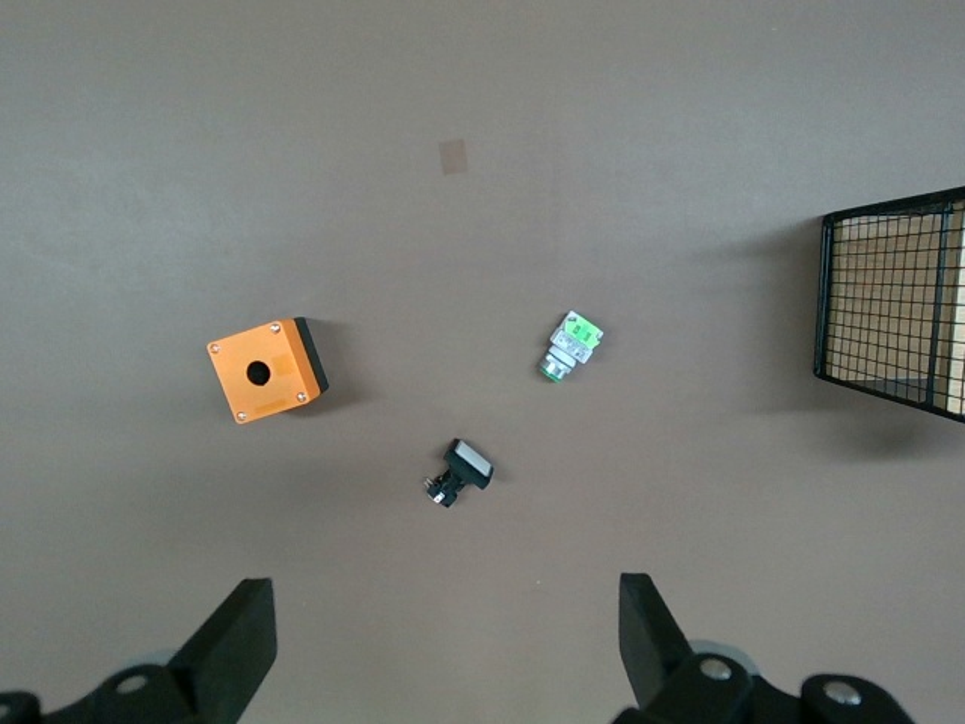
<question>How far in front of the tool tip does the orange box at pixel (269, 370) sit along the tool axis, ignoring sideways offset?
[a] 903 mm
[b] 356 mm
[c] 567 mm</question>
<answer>[b] 356 mm</answer>
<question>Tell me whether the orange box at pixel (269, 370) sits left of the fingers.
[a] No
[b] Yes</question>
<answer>[b] Yes</answer>
